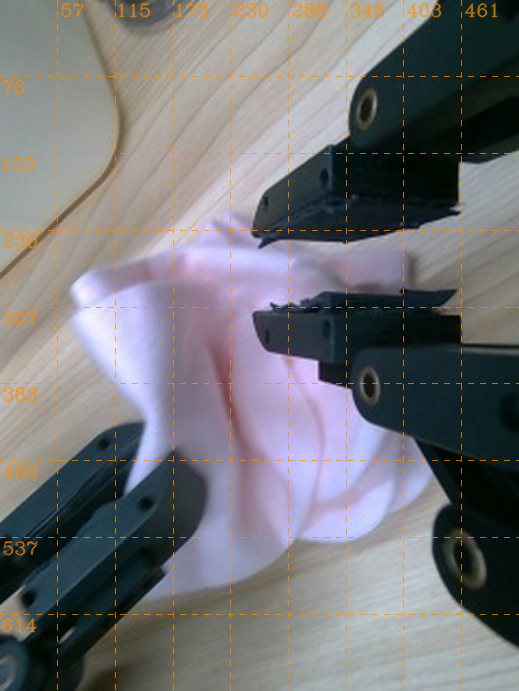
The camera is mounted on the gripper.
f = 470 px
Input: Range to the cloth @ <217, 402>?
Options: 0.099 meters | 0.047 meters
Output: 0.099 meters
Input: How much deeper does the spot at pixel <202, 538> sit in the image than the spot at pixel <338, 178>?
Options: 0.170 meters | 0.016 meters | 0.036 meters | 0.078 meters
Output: 0.036 meters
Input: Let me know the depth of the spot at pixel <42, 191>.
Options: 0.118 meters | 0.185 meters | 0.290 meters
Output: 0.185 meters
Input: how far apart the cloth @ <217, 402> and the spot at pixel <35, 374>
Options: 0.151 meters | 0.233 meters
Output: 0.151 meters
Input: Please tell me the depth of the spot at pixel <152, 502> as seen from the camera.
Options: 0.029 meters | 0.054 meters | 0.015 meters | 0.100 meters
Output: 0.100 meters
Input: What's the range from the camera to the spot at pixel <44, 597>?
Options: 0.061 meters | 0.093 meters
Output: 0.093 meters
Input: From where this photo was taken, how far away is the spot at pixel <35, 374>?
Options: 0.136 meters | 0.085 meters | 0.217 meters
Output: 0.217 meters
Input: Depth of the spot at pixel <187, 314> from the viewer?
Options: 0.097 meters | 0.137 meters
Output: 0.097 meters
